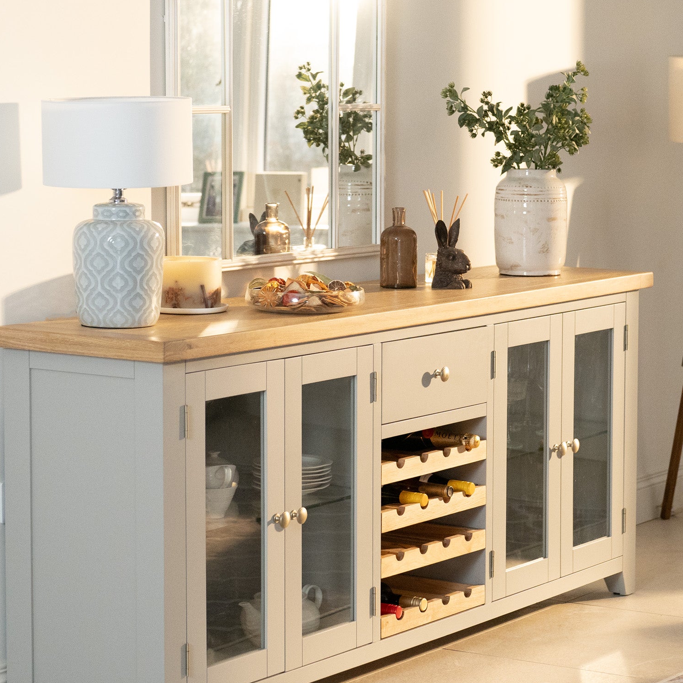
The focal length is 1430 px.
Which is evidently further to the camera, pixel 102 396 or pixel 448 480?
pixel 448 480

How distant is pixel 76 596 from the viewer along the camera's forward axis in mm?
3089

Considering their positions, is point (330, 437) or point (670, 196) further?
point (670, 196)

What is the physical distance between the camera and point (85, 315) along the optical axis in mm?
3098

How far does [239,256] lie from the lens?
3700 millimetres

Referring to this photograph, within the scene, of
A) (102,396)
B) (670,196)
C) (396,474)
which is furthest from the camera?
(670,196)

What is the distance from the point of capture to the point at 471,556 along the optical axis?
386 cm

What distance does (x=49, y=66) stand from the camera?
3.25m

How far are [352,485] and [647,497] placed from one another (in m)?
2.25

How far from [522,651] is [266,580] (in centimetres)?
94

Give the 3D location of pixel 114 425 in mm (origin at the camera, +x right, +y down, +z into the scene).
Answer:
(-475, 176, 2996)

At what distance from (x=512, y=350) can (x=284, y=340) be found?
94cm

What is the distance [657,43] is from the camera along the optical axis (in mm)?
5237

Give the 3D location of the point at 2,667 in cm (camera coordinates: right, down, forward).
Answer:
(-77, 74, 325)

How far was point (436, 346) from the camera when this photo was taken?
362 centimetres

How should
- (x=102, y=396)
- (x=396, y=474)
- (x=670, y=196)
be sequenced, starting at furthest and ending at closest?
(x=670, y=196), (x=396, y=474), (x=102, y=396)

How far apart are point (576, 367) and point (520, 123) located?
28.6 inches

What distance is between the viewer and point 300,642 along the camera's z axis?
130 inches

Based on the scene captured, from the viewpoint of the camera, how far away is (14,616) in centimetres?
320

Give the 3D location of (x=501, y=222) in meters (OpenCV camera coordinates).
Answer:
(0.47, -0.35, 4.18)

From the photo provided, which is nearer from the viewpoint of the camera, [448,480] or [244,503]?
[244,503]

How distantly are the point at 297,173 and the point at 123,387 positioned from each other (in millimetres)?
1064

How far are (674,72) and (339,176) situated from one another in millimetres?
1571
